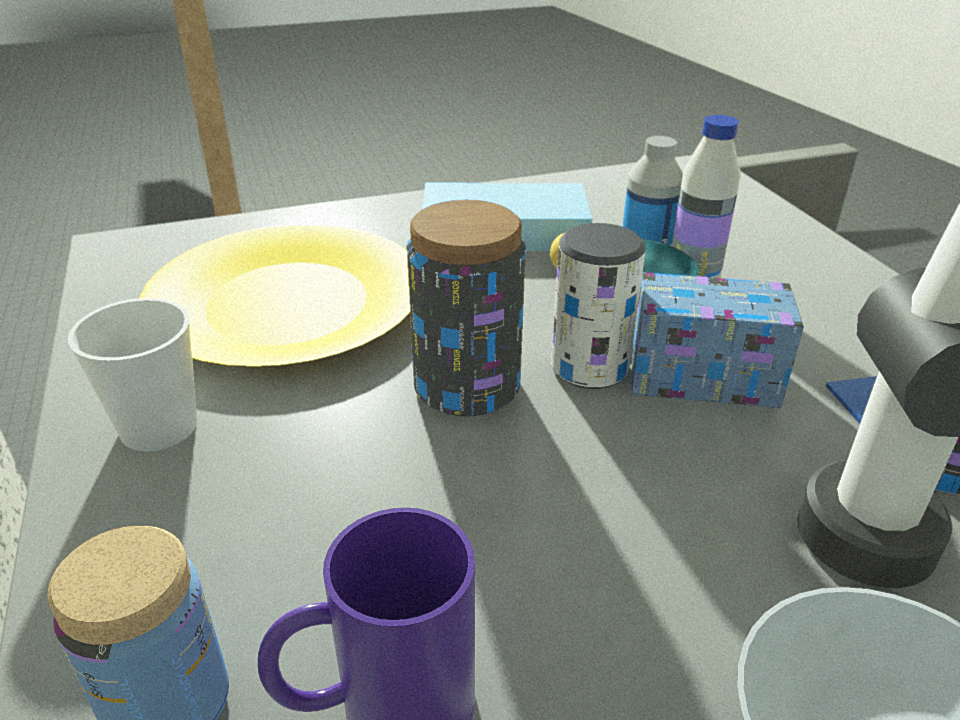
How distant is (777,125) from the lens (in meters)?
3.240

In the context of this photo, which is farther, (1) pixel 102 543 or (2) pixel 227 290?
(2) pixel 227 290

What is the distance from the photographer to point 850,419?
2.080 feet

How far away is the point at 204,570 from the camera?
1.672 feet

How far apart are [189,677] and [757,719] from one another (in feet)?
0.924

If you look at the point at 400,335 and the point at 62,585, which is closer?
the point at 62,585

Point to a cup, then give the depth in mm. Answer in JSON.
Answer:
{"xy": [145, 380], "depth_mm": 557}

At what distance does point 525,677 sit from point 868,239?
2336 mm

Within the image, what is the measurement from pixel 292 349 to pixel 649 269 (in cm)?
35.5

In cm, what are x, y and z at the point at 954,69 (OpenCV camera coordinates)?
(165.6, -101.4, 281.9)

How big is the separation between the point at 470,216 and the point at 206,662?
340 mm

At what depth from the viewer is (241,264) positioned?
2.696 ft

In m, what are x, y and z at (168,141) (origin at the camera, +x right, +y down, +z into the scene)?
(-1.185, -0.831, 3.073)

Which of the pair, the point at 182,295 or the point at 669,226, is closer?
the point at 182,295

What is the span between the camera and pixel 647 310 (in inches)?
24.29

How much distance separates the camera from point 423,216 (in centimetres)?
58.7

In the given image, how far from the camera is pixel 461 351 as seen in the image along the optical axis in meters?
0.593

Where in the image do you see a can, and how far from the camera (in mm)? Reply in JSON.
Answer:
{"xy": [596, 304], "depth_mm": 614}

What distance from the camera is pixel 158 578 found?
1.213ft
